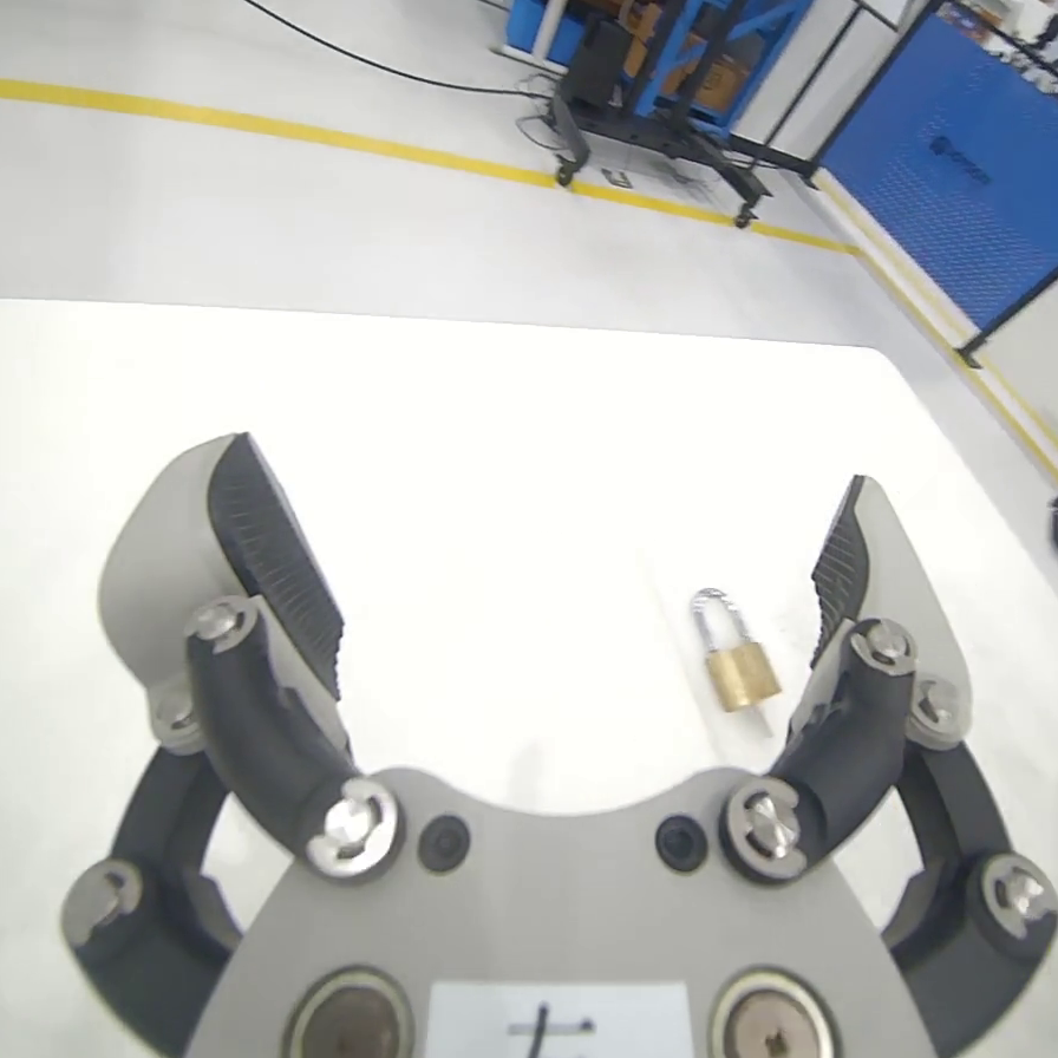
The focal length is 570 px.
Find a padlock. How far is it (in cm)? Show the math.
Pixel: (742, 676)
Endpoints: (704, 590), (754, 704)
Span in pixels = √((754 - 704)² + (704 - 590)²) = 124 px
Real span ≈ 7.8 cm
Depth = focal length × real span / span in pixels = 570 × 7.8 / 124 = 35.9 cm
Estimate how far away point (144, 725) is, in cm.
22.1
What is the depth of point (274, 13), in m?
1.981
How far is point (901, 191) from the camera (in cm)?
305.2
